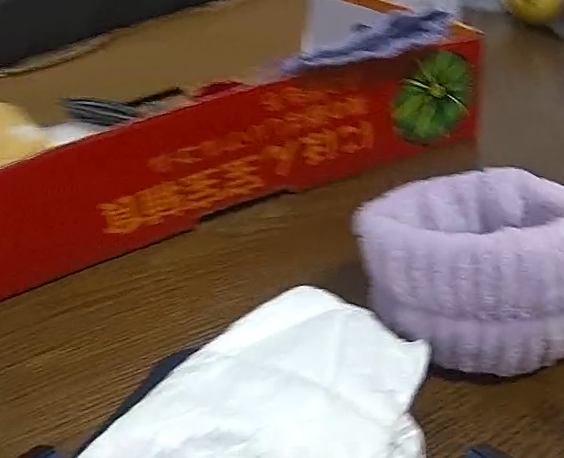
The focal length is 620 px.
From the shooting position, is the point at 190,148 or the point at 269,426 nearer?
the point at 269,426

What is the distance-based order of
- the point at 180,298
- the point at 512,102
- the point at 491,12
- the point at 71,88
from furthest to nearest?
the point at 491,12 > the point at 71,88 > the point at 512,102 > the point at 180,298

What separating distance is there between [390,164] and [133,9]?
0.267 m

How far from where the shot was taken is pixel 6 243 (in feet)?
0.931

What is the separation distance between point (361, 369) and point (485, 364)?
5.0cm

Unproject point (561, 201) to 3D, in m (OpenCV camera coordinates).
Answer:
(0.102, -0.012, 0.210)

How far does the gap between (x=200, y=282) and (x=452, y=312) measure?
131mm

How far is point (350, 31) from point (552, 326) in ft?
1.136

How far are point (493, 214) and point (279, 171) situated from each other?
0.452 feet

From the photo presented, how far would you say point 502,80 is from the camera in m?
0.468

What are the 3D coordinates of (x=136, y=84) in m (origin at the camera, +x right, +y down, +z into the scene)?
(-0.121, -0.123, 0.501)

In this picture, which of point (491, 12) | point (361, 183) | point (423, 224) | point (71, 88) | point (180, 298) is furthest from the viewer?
point (491, 12)

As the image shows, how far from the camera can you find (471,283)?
7.66 inches

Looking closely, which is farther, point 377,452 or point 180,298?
point 180,298

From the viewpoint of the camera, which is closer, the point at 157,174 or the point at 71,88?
the point at 157,174

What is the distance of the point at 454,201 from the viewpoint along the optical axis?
0.756ft

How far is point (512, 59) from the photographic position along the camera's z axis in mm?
514

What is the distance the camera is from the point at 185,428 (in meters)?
0.161

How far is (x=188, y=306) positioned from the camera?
27.7 cm

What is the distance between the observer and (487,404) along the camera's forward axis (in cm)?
20.9

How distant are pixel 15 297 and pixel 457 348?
22.0 cm

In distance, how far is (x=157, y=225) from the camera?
1.043 ft

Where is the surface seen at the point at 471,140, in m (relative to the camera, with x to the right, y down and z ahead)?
(0.120, -0.058, 0.382)
